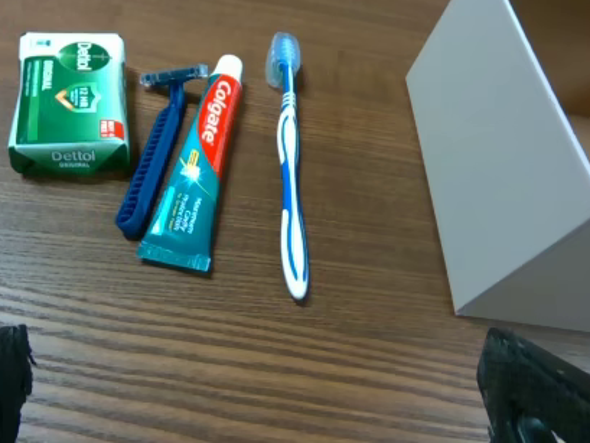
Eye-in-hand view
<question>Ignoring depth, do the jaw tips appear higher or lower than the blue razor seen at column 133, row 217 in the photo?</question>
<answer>lower</answer>
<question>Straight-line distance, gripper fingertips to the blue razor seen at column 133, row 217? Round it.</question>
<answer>15 centimetres</answer>
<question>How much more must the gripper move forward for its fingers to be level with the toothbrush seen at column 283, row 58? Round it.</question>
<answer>24 centimetres</answer>
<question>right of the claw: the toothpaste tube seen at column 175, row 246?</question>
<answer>no</answer>
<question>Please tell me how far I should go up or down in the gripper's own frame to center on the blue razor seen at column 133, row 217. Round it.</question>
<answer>down 4 centimetres</answer>
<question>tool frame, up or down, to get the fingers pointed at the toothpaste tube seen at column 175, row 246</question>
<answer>down</answer>
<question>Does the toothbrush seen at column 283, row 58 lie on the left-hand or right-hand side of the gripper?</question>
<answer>right</answer>
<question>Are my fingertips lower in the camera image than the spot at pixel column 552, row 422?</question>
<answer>no</answer>
